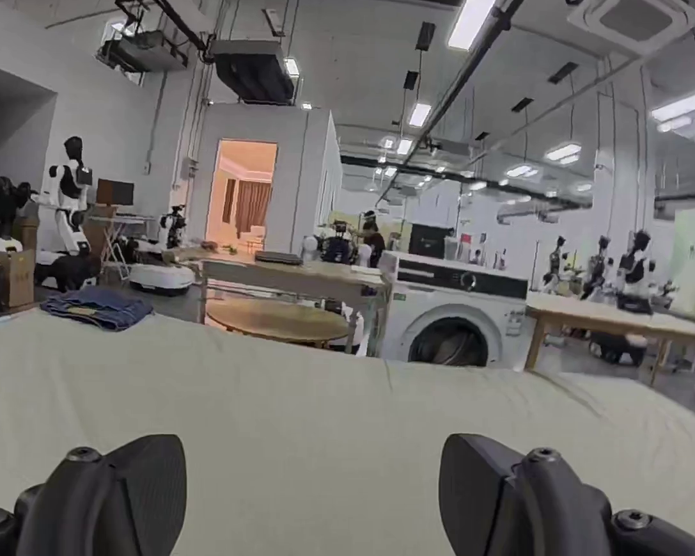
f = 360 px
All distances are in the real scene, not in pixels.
pixel x=371, y=341 → pixel x=540, y=69 length ... 8.12m
pixel x=101, y=69/pixel x=540, y=69 farther from lens ... Pixel x=540, y=69
farther object (pixel x=431, y=327 | pixel x=412, y=70) ... Pixel x=412, y=70
